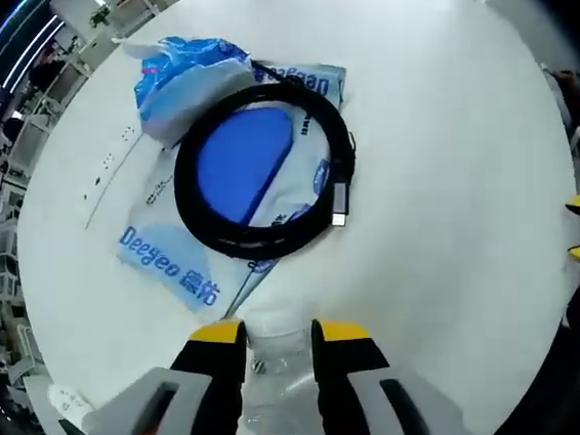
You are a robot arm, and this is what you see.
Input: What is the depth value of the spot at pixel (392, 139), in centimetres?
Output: 18 cm
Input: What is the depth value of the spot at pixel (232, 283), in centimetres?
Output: 15 cm
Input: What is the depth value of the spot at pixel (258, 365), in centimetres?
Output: 14 cm
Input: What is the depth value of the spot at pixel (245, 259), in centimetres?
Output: 15 cm
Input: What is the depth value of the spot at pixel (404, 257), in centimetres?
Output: 15 cm
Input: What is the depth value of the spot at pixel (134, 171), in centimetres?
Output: 22 cm
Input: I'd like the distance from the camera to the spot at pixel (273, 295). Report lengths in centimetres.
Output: 15 cm
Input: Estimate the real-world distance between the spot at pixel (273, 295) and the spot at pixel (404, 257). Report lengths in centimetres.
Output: 10 cm
